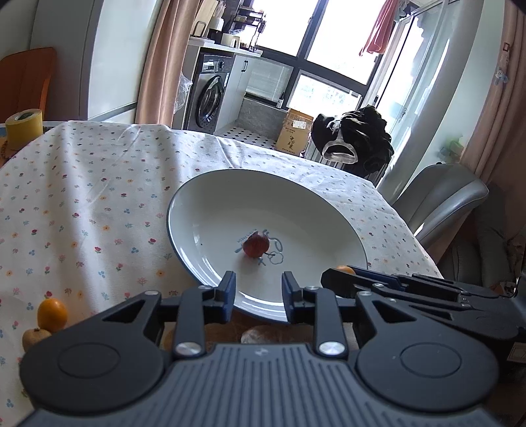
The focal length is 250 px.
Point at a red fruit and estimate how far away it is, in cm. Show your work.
Location: (256, 245)
Edges: (246, 254), (266, 235)
Size in pixels = √((266 - 246)² + (254 - 235)²) = 28 px
Actual size ≈ 2.7 cm
Depth = focal length × actual size / size in pixels = 250 × 2.7 / 28 = 24.1 cm
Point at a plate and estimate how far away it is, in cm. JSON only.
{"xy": [216, 209], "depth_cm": 26.6}
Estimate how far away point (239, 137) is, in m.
2.451
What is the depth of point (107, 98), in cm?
74.5
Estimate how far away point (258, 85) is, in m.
2.540
